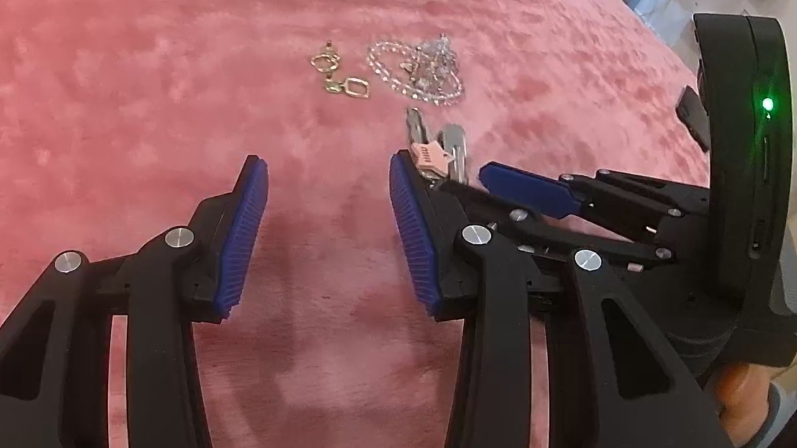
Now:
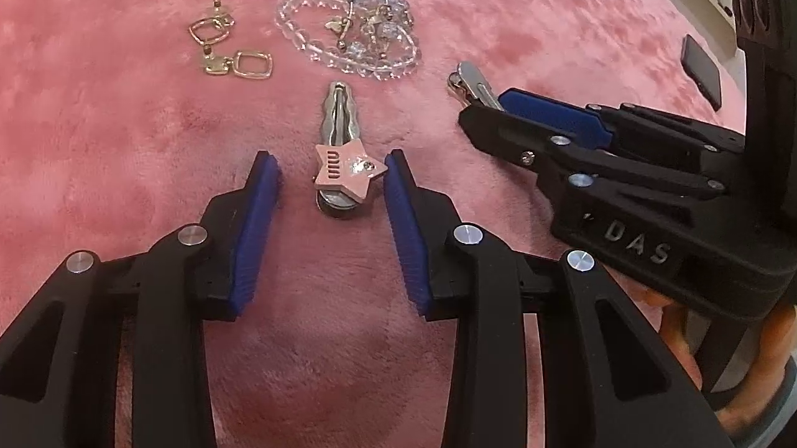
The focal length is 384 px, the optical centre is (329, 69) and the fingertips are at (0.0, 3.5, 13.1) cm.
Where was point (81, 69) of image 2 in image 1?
[237, 79]
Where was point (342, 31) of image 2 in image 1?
[412, 70]
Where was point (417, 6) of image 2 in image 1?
[461, 56]
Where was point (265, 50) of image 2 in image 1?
[364, 78]
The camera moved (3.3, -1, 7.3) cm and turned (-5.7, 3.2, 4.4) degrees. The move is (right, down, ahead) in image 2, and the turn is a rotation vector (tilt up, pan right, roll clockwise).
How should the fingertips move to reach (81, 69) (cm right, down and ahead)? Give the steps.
Match in image 1: (237, 79)
Lens distortion: too large to triangulate
Depth ≈ 12.2 cm
Right of the camera ≈ -9.3 cm
Down from the camera ≈ 0.0 cm
Offset = (right, down, depth) - fingertips = (-9.3, 0.0, 12.2) - (0.0, 3.5, 13.1) = (-9.3, -3.5, -0.9) cm
Between the fingers? no
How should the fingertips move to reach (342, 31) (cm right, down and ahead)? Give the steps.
Match in image 1: (412, 70)
Lens distortion: small
Without the rotation = (412, 70) rotated by (5.7, -3.2, -4.4) degrees = (389, 26)
Shift in x = 389 - 342 = 47 px
Pixels from centre = 389 - 329 = 60 px
Depth = (focal length · move right - pixels from centre · move ahead) / shift = (384 · 3.3 - 60 · 7.3) / 47 = (1267.2 - 438) / 47 = 829.2 / 47 = 17.6 cm
Right of the camera = (x - centre x) · depth / focal length = (342 - 329) · 17.6 / 384 = 0.6 cm
Down from the camera = (y - centre y) · depth / focal length = (31 - 69) · 17.6 / 384 = -1.7 cm
Offset = (right, down, depth) - fingertips = (0.6, -1.7, 17.6) - (0.0, 3.5, 13.1) = (0.6, -5.2, 4.5) cm
Between the fingers? no
